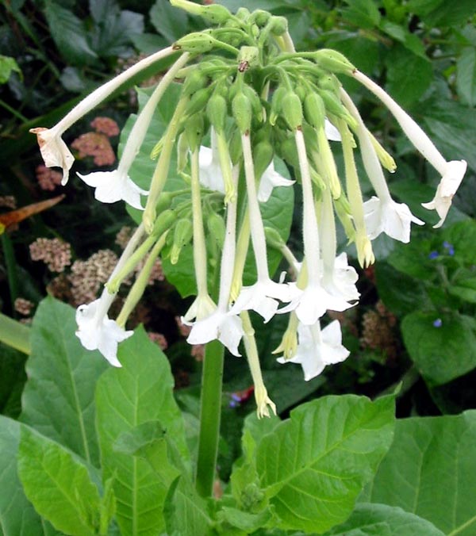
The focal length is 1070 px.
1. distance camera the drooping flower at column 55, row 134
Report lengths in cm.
~45.5 centimetres
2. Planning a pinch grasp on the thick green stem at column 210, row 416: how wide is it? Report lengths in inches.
~0.4 inches
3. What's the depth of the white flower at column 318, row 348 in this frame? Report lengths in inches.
~20.9 inches
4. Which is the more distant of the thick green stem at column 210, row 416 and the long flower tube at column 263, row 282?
the thick green stem
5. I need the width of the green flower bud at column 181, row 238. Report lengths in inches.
~0.3 inches
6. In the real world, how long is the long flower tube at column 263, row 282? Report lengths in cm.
~8.0 centimetres
